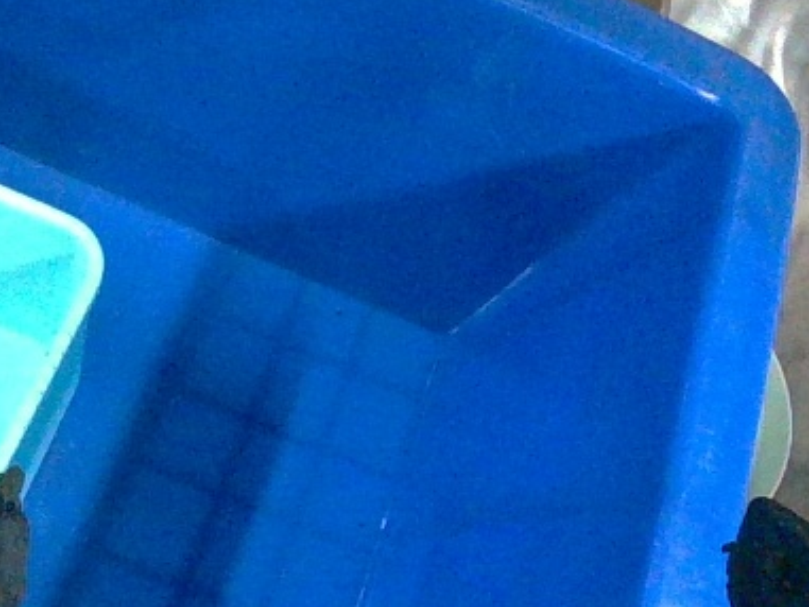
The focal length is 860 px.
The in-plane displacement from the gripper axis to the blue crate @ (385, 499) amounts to 1.8 centimetres to the right and 13.8 centimetres down.
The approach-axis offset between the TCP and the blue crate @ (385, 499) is 15.6 centimetres.
